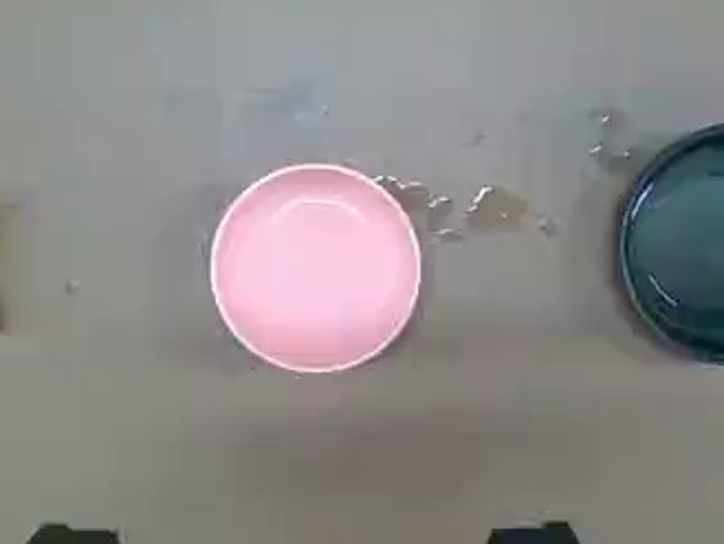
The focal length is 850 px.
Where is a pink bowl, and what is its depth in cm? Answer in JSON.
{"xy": [315, 254], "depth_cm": 58.6}
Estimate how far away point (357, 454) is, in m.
0.62
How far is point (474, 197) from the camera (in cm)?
59.7
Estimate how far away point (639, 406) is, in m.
0.62
